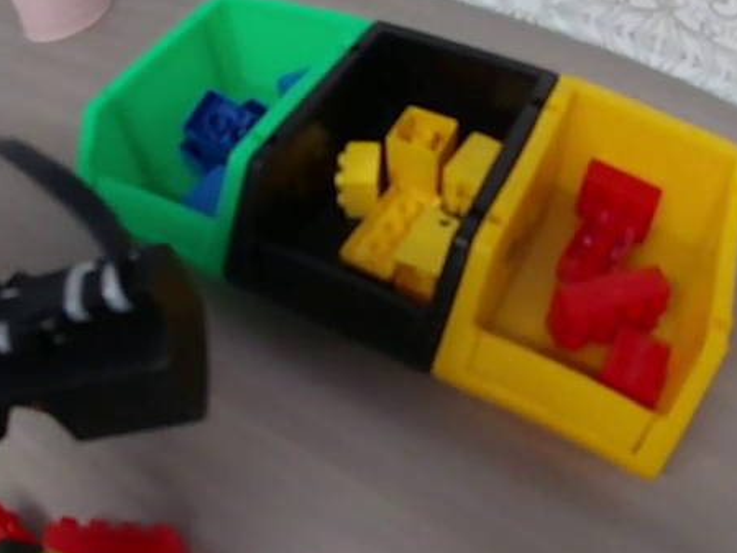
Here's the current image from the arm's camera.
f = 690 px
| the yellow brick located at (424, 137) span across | 35 mm. |
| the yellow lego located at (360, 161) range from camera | 386 mm. |
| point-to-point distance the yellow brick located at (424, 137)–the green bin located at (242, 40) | 162 mm. |
